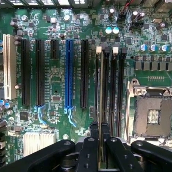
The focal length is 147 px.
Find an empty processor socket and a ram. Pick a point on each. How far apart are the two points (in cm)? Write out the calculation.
Empty processor socket: at (153, 115), depth: about 20.0 cm
Ram: at (100, 86), depth: about 19.7 cm
Difference across the image: about 8.3 cm
Depth difference = 20.0 - 19.7 = 0.3 cm
Straight-line distance = sqrt(difference across the image^2 + depth difference^2) = sqrt(8.3^2 + 0.3^2) = 8.3 cm
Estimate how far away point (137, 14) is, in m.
0.180
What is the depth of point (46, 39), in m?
0.201
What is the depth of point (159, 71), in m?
0.195
